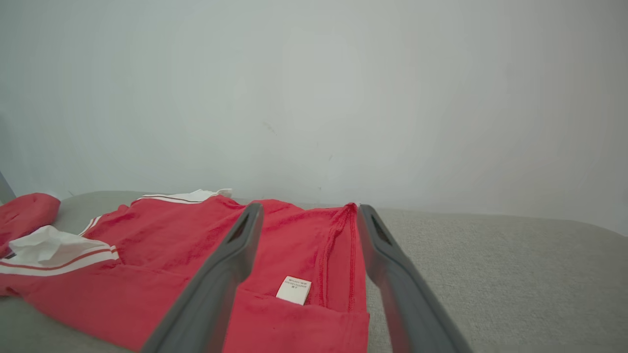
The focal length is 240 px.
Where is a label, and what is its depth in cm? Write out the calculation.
Location: (293, 290)
Opposite edges: (281, 285), (307, 294)
Size in the image = sqrt((307 - 281)^2 + (294 - 285)^2) = 28 px
True size: about 2.7 cm
Distance = focal length * true size / size in the image = 240 * 2.7 / 28 = 23.1 cm
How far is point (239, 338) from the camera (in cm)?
18.9
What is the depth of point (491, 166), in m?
0.562
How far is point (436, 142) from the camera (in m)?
0.564
